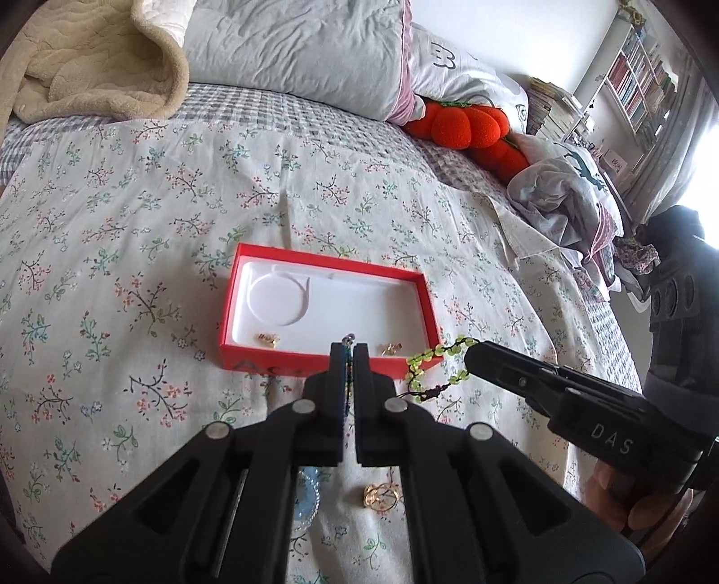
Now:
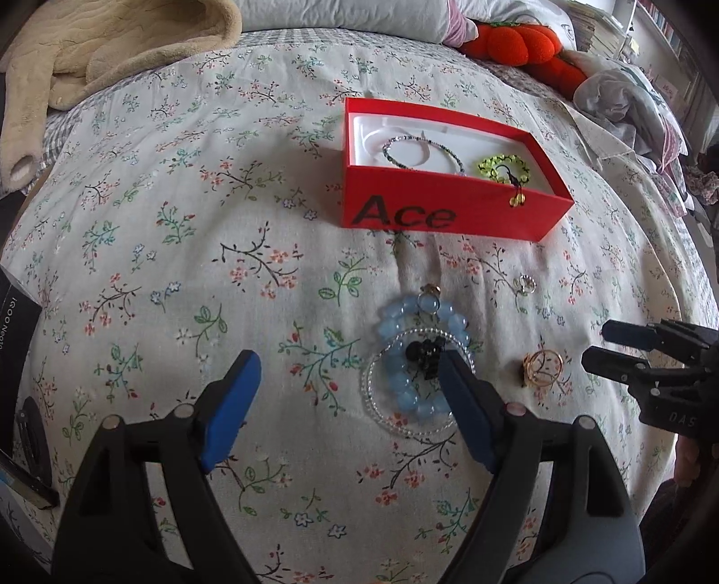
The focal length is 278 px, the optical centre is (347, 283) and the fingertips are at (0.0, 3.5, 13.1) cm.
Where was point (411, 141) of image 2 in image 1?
[294, 291]
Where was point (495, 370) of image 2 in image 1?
[340, 495]
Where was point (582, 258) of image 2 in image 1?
[459, 386]
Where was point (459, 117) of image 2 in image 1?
[348, 263]
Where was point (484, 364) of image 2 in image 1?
[330, 490]
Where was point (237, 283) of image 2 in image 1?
[142, 413]
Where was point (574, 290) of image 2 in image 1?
[439, 421]
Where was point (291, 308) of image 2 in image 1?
[182, 436]
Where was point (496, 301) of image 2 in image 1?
[348, 442]
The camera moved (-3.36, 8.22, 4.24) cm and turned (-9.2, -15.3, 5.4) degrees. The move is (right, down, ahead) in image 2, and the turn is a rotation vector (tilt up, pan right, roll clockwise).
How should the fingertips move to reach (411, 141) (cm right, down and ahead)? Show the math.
In image 1: (294, 291)
Lens distortion: too large to triangulate
Estimated depth: about 19.6 cm
Right of the camera: about 5.1 cm
Down from the camera: about -11.3 cm
Offset = (right, down, depth) - fingertips = (5.1, -11.3, 19.6) - (0.0, 3.5, 13.1) = (5.1, -14.8, 6.5) cm
Would the fingertips close on that exact spot? no
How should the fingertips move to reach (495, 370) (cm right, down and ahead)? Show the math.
In image 1: (340, 495)
Lens distortion: too large to triangulate
Estimated depth: about 14.7 cm
Right of the camera: about 9.2 cm
Down from the camera: about 5.4 cm
Offset = (right, down, depth) - fingertips = (9.2, 5.4, 14.7) - (0.0, 3.5, 13.1) = (9.2, 1.9, 1.6) cm
Would the fingertips close on that exact spot? no
